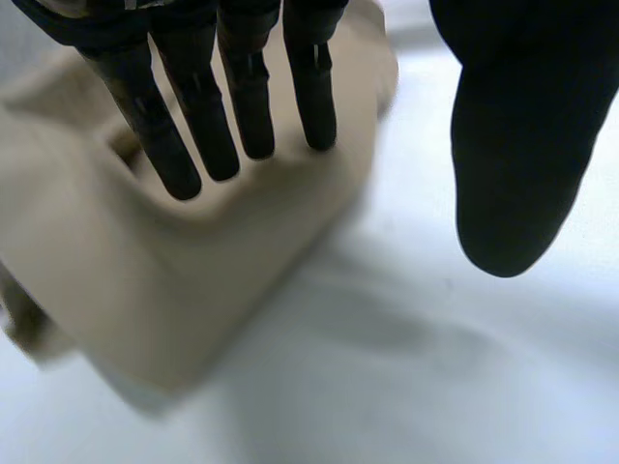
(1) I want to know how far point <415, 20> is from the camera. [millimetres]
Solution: The depth is 425 mm.
